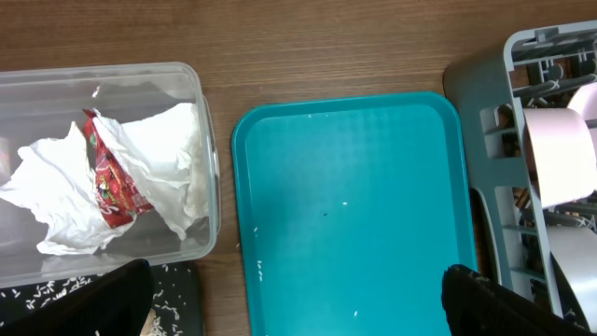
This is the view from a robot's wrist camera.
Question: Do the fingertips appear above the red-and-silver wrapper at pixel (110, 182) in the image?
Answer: No.

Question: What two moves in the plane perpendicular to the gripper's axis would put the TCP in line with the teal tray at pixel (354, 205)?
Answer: The sideways and vertical offset from the gripper's axis to the teal tray at pixel (354, 205) is 7.3 centimetres to the right and 14.7 centimetres down.

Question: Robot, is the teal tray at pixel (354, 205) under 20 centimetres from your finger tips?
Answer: no

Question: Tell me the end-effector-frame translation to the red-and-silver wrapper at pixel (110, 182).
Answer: The hand-frame displacement from the fingertips to the red-and-silver wrapper at pixel (110, 182) is 20.5 centimetres to the left, 8.5 centimetres down and 21.6 centimetres forward.

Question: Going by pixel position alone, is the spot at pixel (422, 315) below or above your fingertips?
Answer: In the camera image, the spot at pixel (422, 315) is below the fingertips.

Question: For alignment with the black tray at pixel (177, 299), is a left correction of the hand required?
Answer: yes

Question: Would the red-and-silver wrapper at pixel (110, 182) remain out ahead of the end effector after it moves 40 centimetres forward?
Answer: no

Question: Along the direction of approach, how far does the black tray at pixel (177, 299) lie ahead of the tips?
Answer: Measured along the approach axis, the fingertips are short of the black tray at pixel (177, 299) by 18.6 centimetres.

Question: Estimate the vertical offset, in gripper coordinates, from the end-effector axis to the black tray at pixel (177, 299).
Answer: For the arm to point straight at the black tray at pixel (177, 299), its up/down shift in gripper coordinates is 22.9 centimetres down.

